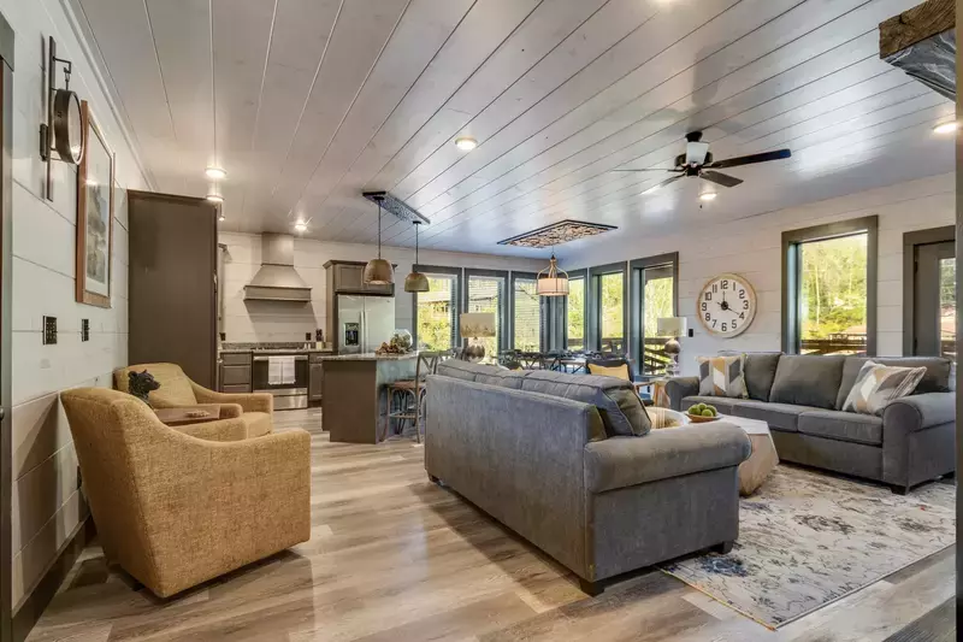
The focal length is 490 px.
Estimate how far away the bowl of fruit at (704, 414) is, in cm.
342.2
